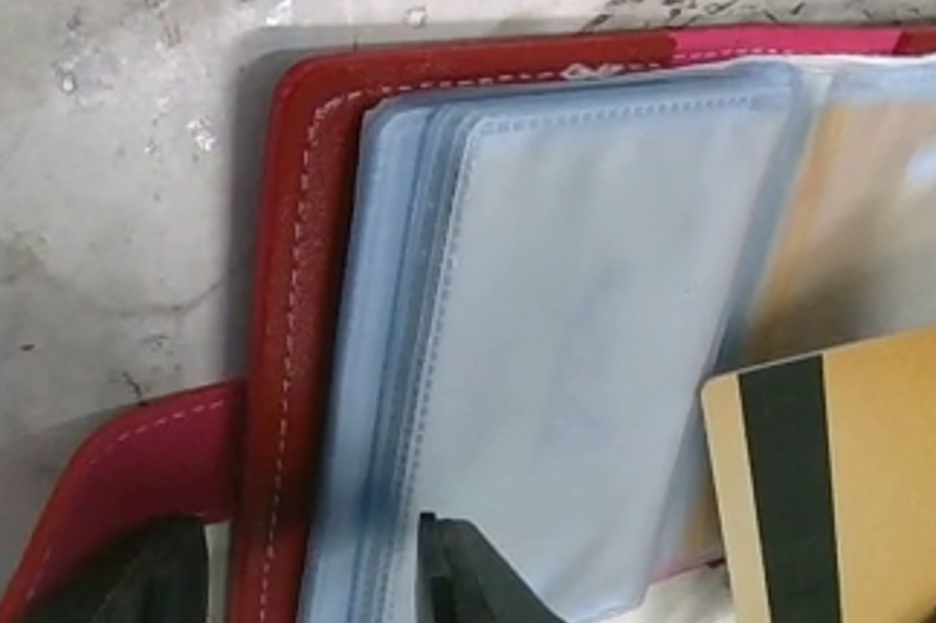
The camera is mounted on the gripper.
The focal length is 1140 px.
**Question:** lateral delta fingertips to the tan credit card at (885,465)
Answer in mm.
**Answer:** 93 mm to the right

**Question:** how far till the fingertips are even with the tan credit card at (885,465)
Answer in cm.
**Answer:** 2.9 cm

